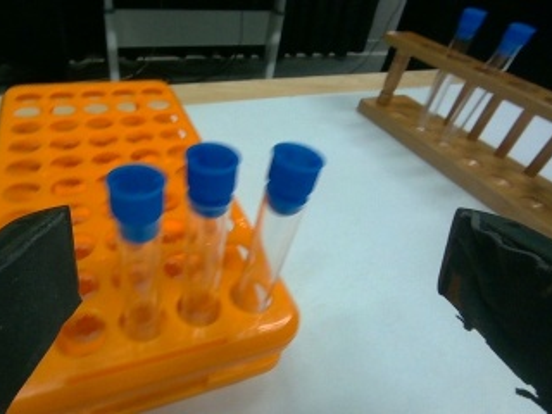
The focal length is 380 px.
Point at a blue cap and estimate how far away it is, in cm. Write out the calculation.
Position in the image: (135, 181)
Edges: (136, 164), (136, 242)
Size in the image = 242 - 164 = 78 px
Actual size: about 2.2 cm
Depth = focal length * actual size / size in the image = 380 * 2.2 / 78 = 10.7 cm
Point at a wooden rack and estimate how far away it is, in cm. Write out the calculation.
Position in the image: (533, 200)
Edges: (466, 189), (516, 78)
Size in the image = sqrt((516 - 466)^2 + (189 - 78)^2) = 122 px
Actual size: about 9.3 cm
Depth = focal length * actual size / size in the image = 380 * 9.3 / 122 = 29.0 cm
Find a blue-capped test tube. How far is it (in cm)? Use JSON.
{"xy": [297, 163], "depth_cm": 11.7}
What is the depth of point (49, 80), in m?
1.589
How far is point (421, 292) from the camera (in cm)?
23.1
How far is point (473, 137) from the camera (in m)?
0.361
